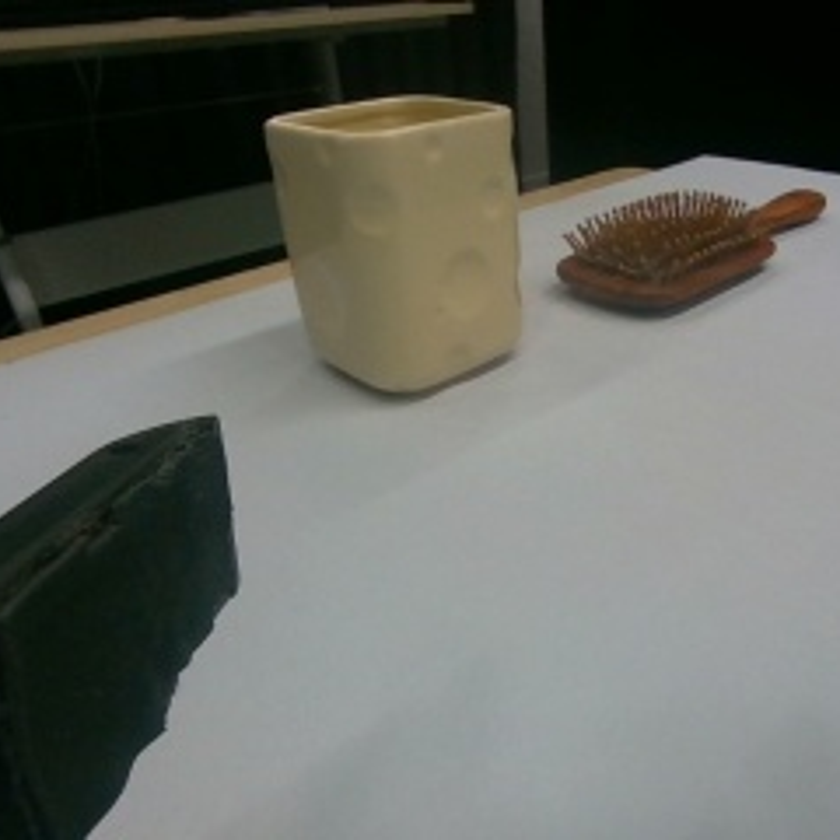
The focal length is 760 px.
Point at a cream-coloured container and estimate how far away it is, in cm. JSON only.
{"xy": [393, 166], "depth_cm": 27.9}
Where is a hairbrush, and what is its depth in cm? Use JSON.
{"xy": [680, 243], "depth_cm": 42.2}
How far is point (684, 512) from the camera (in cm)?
25.5
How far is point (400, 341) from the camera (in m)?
0.313
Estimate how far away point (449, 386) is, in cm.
34.1
